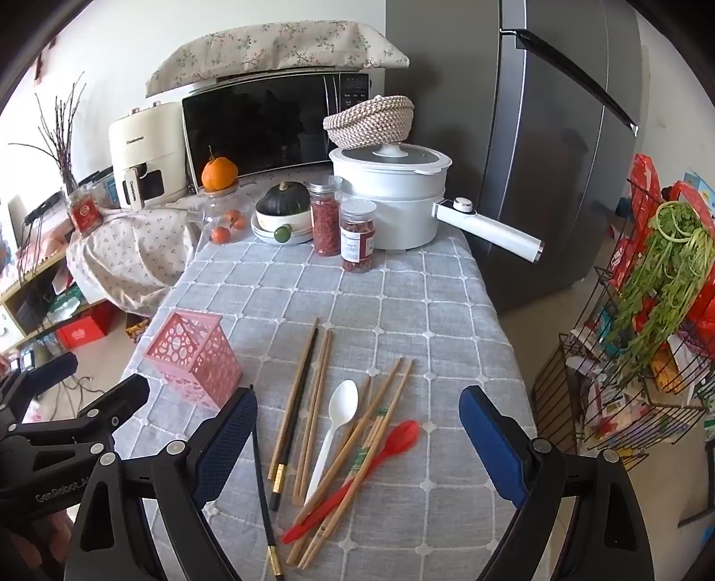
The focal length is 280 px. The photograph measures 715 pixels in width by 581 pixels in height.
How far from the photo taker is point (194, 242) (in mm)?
607

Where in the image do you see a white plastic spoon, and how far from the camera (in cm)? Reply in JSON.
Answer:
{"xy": [343, 403], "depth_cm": 29.9}

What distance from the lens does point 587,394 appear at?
0.358 m

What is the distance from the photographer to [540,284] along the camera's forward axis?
0.803 meters

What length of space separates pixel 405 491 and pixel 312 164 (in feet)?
2.341

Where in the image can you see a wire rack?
(635, 358)

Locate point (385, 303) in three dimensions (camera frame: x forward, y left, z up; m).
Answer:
(0.429, -0.041, 0.017)

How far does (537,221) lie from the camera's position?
22.67 inches

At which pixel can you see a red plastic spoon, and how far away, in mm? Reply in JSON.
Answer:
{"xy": [384, 452], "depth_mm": 260}

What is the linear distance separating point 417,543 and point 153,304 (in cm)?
83.8

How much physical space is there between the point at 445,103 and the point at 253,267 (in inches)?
23.96

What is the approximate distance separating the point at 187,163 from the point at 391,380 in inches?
29.53

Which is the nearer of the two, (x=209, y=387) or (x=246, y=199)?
(x=209, y=387)

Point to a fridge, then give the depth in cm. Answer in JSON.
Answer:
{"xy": [559, 134], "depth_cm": 40.5}

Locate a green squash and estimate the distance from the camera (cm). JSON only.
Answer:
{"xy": [284, 210], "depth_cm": 50.7}

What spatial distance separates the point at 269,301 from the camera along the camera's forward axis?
0.431m

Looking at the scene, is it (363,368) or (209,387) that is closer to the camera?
(209,387)

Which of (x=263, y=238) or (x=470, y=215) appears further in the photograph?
(x=263, y=238)

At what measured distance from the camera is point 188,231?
58.5cm

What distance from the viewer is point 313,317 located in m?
0.408

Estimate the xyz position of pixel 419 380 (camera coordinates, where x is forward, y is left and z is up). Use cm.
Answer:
(33.1, -7.5, -8.2)

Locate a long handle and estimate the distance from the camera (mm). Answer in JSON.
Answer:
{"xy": [496, 232], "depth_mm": 409}

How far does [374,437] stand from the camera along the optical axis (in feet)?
0.873
